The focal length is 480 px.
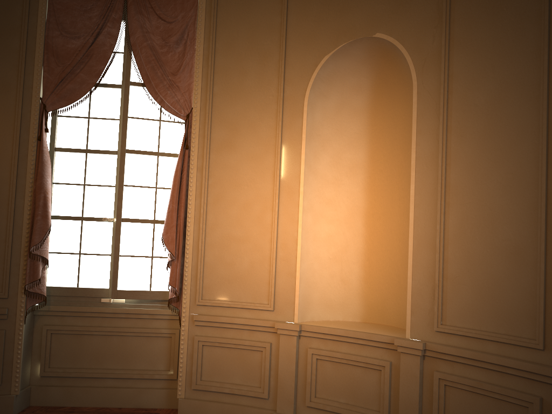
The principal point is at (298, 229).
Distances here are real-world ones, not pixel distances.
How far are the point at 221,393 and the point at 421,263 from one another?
6.62ft

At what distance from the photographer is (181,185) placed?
4148mm

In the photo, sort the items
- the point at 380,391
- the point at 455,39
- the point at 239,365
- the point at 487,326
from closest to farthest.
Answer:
the point at 487,326, the point at 455,39, the point at 380,391, the point at 239,365

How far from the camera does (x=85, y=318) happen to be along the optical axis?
14.2ft

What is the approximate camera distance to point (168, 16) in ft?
14.0

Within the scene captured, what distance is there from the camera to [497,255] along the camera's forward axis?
292 cm

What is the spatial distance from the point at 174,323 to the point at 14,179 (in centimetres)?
182

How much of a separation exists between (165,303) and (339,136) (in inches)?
85.3

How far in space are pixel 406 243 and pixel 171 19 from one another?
9.29 feet

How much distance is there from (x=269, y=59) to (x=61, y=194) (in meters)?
2.24

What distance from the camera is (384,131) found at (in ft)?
13.3

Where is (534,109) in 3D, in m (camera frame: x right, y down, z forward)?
(1.38, -0.70, 2.79)

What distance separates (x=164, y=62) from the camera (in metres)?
4.28

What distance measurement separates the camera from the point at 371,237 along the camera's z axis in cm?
405

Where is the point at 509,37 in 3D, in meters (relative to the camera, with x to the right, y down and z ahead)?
(1.30, -1.18, 2.95)

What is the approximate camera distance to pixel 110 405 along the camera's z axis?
14.0 feet

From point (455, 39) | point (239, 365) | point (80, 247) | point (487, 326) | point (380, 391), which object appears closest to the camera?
point (487, 326)

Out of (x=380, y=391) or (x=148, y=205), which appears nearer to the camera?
(x=380, y=391)

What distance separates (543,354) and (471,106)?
1.58 metres

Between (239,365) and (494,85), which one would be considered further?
(239,365)

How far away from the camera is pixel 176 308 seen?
14.3 feet

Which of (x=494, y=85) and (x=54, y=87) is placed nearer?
(x=494, y=85)

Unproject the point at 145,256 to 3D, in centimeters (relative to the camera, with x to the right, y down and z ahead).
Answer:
(-137, 25, 431)
